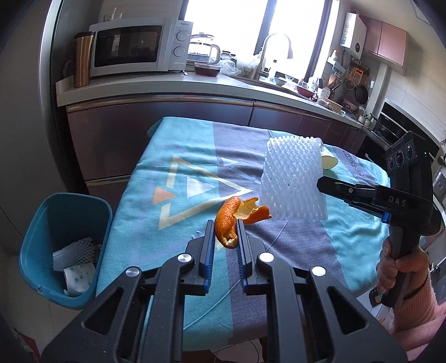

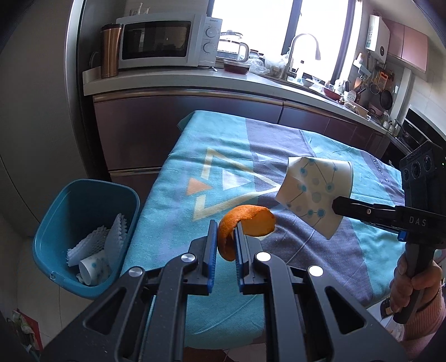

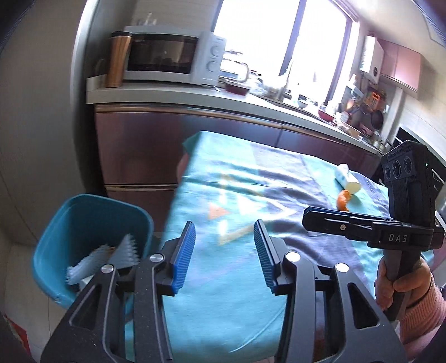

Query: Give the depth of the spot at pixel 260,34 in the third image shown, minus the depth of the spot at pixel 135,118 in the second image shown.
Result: 435 millimeters
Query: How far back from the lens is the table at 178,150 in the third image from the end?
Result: 305 millimeters
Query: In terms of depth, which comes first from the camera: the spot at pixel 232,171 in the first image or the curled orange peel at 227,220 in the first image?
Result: The curled orange peel at 227,220 in the first image
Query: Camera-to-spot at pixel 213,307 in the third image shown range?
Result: 124 millimeters
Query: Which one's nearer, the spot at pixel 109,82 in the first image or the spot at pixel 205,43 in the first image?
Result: The spot at pixel 109,82 in the first image
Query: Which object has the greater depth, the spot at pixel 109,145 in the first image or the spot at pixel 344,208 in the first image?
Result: The spot at pixel 109,145 in the first image
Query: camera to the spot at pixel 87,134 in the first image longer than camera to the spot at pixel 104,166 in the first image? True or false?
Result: False
